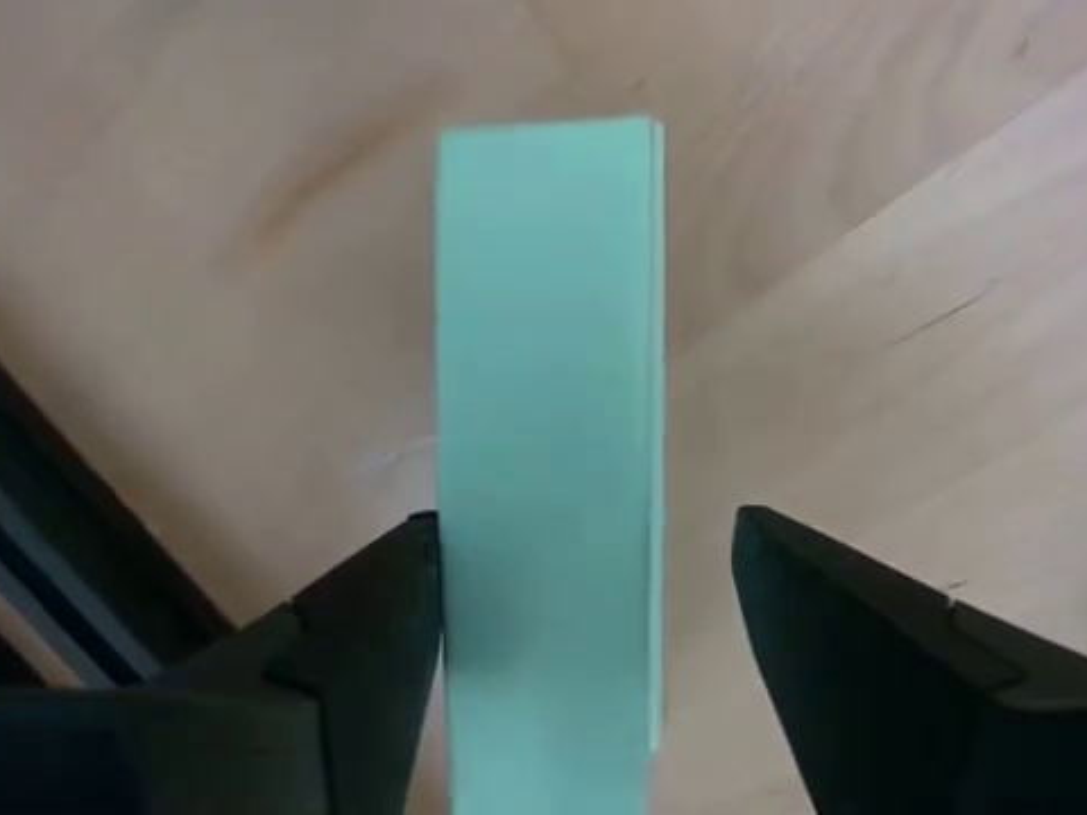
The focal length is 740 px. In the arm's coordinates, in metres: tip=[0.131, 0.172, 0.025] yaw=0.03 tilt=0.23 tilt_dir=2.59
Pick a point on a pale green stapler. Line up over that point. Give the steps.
Pale green stapler: pixel (549, 431)
Going straight down, the gripper lands at: (588, 536)
Gap right in the picture ≈ -0.004 m
Gap up in the picture ≈ 0.019 m
Picture right, in the arm's axes = (cos(yaw), sin(yaw)) = (cos(0.03), sin(0.03)) = (1.000, 0.030)
Picture up, in the arm's axes = (-sin(yaw), cos(yaw)) = (-0.030, 1.000)
Move = gap right * picture right + gap up * picture up = -0.004 * (1.000, 0.030) + 0.019 * (-0.030, 1.000) = (-0.005, 0.019) m
Goal = tip + move = (0.131, 0.172) + (-0.005, 0.019) = (0.126, 0.191) m
Length of the move = sqrt((-0.005)^2 + 0.019^2) = 0.01965 m
Already lined up (within 0.02 m)? 0.01965 < 0.02, so yes
